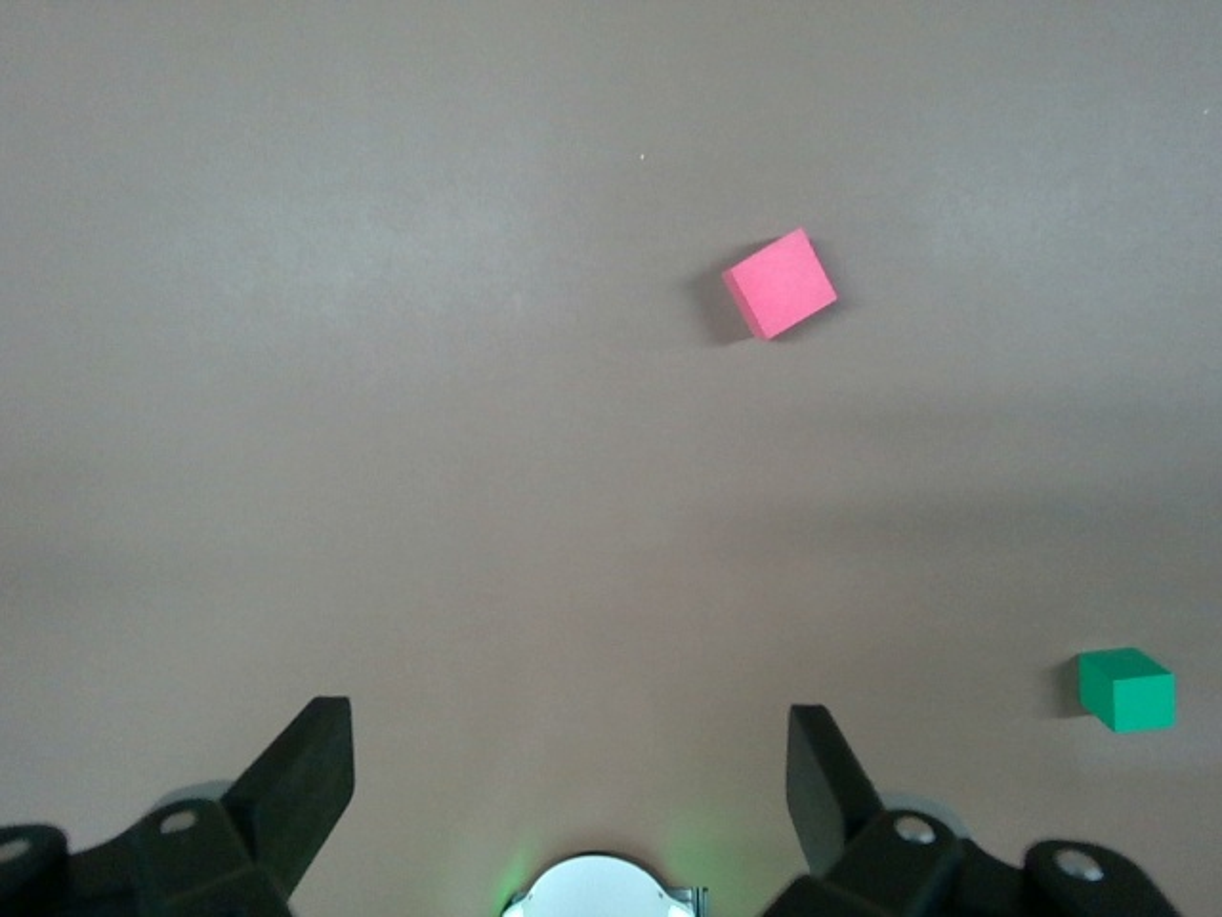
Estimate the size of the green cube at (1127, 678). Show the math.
True span ≈ 7.3 cm
Endpoints: (1127, 648), (1127, 732)
Span in the image = 732 - 648 = 84 px
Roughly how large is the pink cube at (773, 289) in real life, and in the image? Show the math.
True span ≈ 6.6 cm
Endpoints: (741, 308), (820, 263)
Span in the image = sqrt((820 - 741)^2 + (308 - 263)^2) = 91 px
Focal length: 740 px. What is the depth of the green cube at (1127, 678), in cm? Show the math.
Depth = focal length * true span / span in the image = 740 * 7.3 / 84 = 64.3 cm
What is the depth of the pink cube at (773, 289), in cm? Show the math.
Depth = focal length * true span / span in the image = 740 * 6.6 / 91 = 53.7 cm
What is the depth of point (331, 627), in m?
0.674
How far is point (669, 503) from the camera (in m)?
0.641
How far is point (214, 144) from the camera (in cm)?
59.2
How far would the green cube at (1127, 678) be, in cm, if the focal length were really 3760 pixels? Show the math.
Depth = focal length * true span / span in the image = 3760 * 7.3 / 84 = 326.8 cm
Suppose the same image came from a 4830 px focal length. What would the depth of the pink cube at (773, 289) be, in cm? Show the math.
Depth = focal length * true span / span in the image = 4830 * 6.6 / 91 = 350.3 cm
